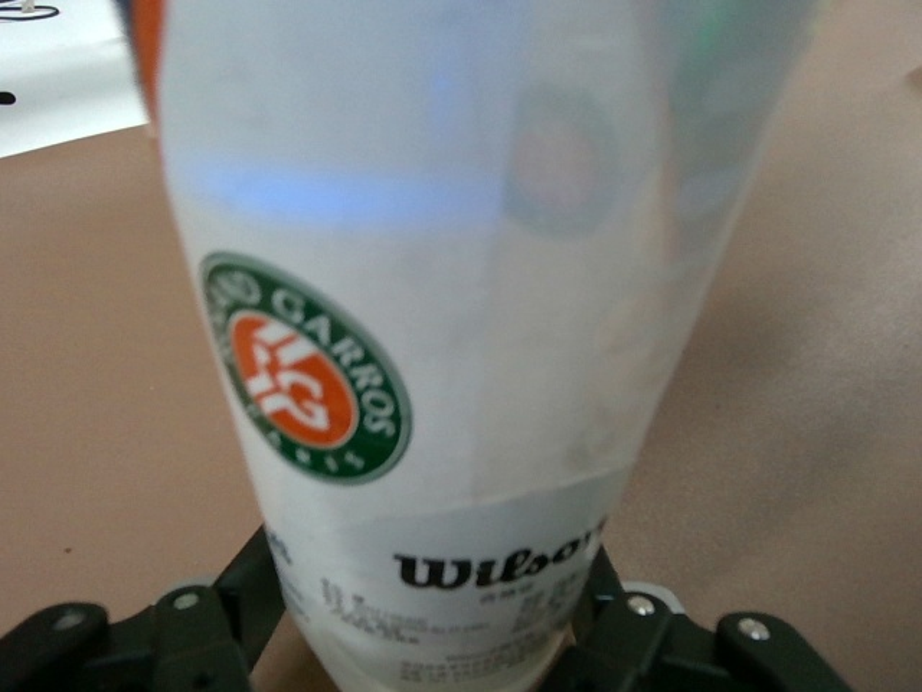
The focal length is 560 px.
> From the camera, how far is the ball can at 431,332?
62 mm.
> How far left or right should I steer the arm to line up with the ball can at 431,332?
Right by 7 mm.
> What vertical correction in the tool frame aligns the tool tip with the ball can at 431,332?
Up by 73 mm.
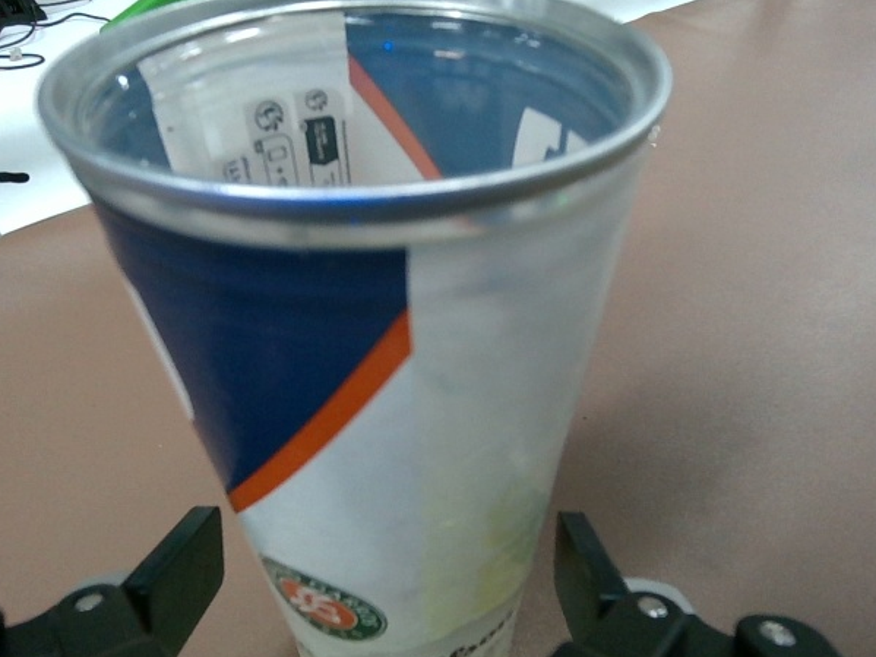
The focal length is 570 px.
> From the camera, how far is the can at 379,341?
58 mm.
> What vertical correction in the tool frame aligns the tool tip with the can at 379,341?
Up by 70 mm.
